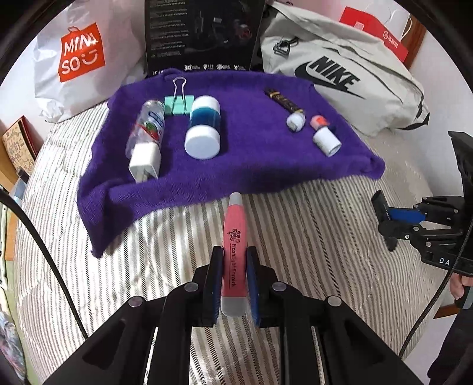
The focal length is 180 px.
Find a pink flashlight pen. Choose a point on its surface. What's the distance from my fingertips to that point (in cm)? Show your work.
Where the fingertips would meet: at (233, 253), depth ≈ 13.1 cm
Pink flashlight pen: at (234, 236), depth ≈ 12.1 cm
Ahead = object depth − fingertip depth = 12.1 − 13.1 = -1.0 cm
Right of the fingertips ≈ 0.1 cm
Down from the fingertips ≈ -1.4 cm
Total distance = √(ahead² + right² + down²) = √((-1.0)² + 0.1² + (-1.4)²) = 1.7 cm
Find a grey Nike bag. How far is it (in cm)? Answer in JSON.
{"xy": [339, 77], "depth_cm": 22.8}
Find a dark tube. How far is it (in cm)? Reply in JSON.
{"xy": [281, 99], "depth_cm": 25.5}
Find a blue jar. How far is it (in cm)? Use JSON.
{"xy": [204, 130], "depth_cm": 16.2}
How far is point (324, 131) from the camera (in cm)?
20.5
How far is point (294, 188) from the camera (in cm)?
19.4
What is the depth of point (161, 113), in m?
0.189
